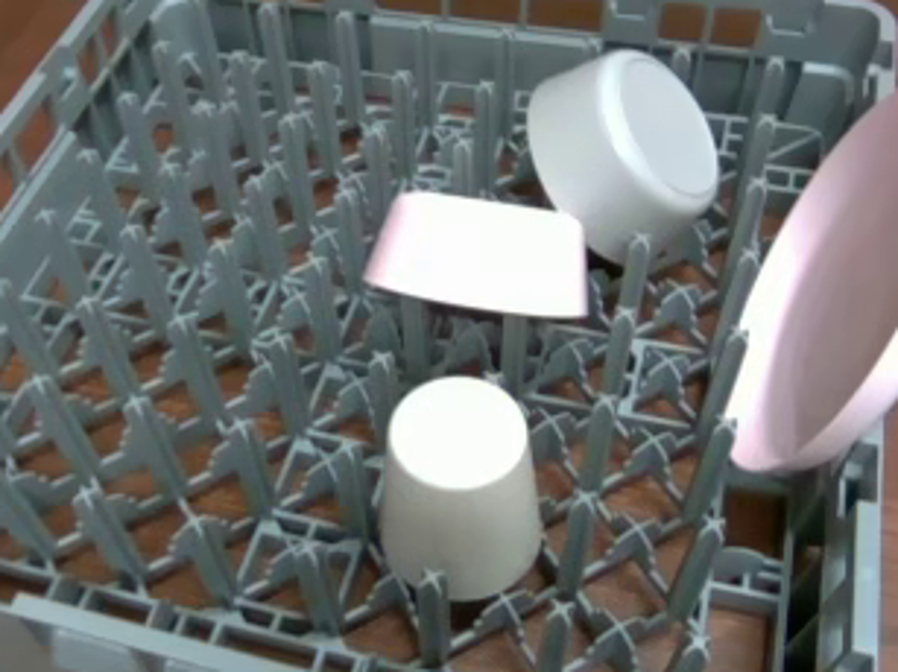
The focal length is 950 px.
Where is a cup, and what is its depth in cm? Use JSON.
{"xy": [460, 515], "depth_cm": 39.0}
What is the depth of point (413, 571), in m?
0.428
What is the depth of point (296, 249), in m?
0.603
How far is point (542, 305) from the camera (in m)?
0.450
